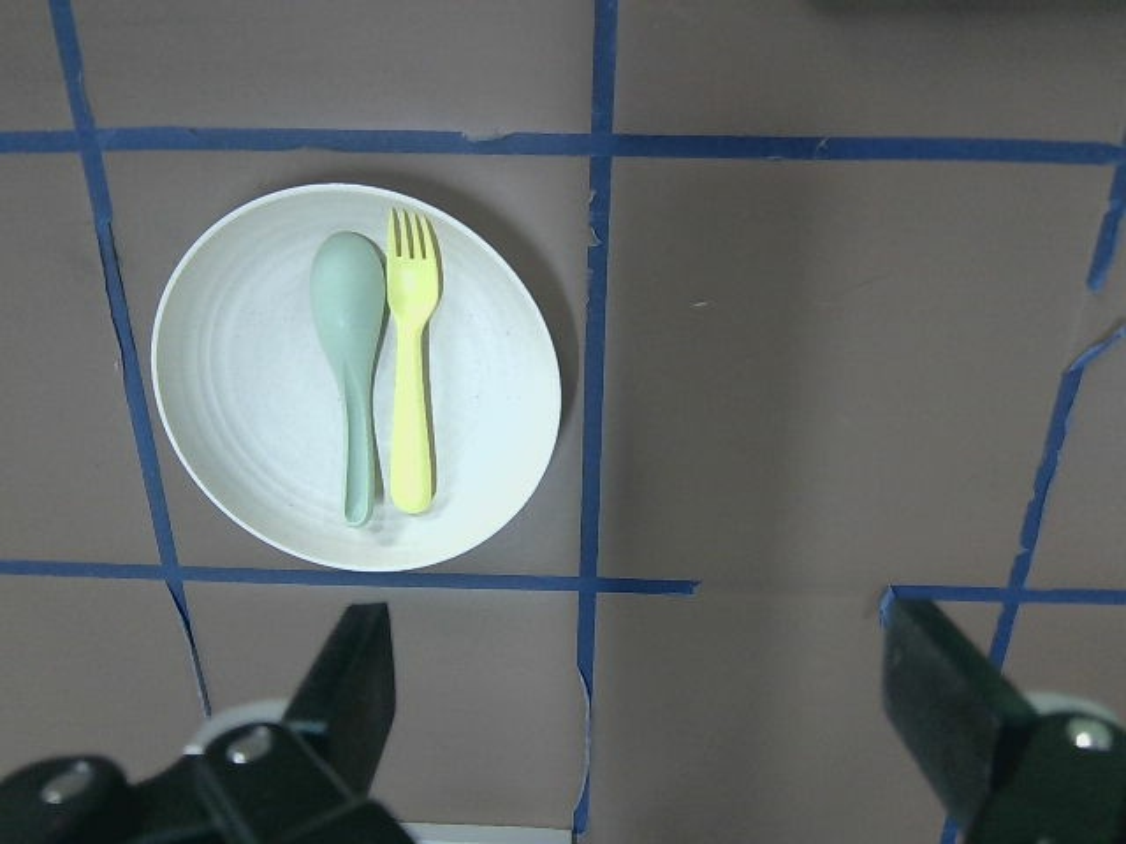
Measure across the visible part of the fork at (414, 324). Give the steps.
Physical span ≈ 15.4 cm
Edge pixels: (414, 211), (414, 514)
Span in the image = 514 - 211 = 303 px
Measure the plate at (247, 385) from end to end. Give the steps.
Physical span ≈ 19.8 cm
Edge pixels: (207, 230), (504, 527)
Span in the image = √((504 - 207)² + (527 - 230)²) = 420 px
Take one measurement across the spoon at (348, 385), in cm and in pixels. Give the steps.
Physical span ≈ 14.7 cm
Edge pixels: (348, 232), (348, 523)
Span in the image = 523 - 232 = 291 px
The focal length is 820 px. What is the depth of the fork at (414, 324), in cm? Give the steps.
Distance from the camera = focal length × physical span / span in the image = 820 × 15.4 / 303 = 41.7 cm
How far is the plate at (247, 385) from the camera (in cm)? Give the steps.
Distance from the camera = focal length × physical span / span in the image = 820 × 19.8 / 420 = 38.7 cm
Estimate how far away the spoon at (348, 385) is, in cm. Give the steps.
Distance from the camera = focal length × physical span / span in the image = 820 × 14.7 / 291 = 41.4 cm
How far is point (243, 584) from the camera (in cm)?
47.2
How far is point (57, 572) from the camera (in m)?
0.47
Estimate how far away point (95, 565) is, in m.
0.47
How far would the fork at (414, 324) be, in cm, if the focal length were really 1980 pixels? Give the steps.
Distance from the camera = focal length × physical span / span in the image = 1980 × 15.4 / 303 = 100.6 cm
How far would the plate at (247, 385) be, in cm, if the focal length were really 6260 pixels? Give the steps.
Distance from the camera = focal length × physical span / span in the image = 6260 × 19.8 / 420 = 295.1 cm
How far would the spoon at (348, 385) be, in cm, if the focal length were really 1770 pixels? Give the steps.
Distance from the camera = focal length × physical span / span in the image = 1770 × 14.7 / 291 = 89.4 cm
